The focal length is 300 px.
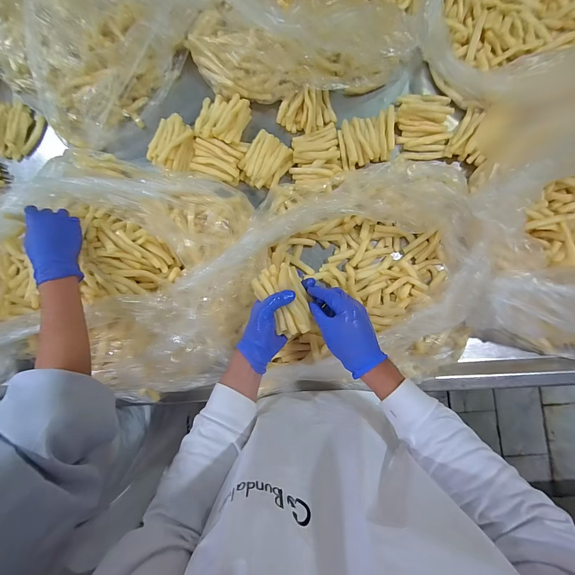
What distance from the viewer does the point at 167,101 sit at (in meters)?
0.682

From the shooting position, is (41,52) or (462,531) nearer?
(462,531)

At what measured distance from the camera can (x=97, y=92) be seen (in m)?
0.605

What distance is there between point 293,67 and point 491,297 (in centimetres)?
58.5

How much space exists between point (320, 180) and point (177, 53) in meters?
0.455

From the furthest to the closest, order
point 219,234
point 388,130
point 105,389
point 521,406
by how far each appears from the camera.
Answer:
point 521,406
point 388,130
point 219,234
point 105,389

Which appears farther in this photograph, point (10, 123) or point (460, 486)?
point (10, 123)

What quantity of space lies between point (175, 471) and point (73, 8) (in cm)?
85.3

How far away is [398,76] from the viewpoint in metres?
0.652

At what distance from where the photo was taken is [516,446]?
137.7 centimetres

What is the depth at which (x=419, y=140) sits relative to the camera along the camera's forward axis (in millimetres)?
631

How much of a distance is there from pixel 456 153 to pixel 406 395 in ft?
1.712

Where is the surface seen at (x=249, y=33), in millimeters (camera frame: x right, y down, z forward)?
(-77, -522, 610)

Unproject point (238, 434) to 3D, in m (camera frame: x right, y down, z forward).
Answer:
(-0.069, 0.207, 0.418)

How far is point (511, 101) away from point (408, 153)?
0.651 ft

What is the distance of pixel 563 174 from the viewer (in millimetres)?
499

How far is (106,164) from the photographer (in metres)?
0.622

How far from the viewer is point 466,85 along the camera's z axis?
24.11 inches

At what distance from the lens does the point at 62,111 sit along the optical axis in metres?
0.628

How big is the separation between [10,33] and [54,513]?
0.873 meters

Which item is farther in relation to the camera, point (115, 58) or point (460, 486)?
point (115, 58)

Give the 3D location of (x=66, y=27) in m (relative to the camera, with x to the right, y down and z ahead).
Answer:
(-0.439, -0.516, 0.591)

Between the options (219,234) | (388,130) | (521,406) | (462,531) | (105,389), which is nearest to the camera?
(462,531)
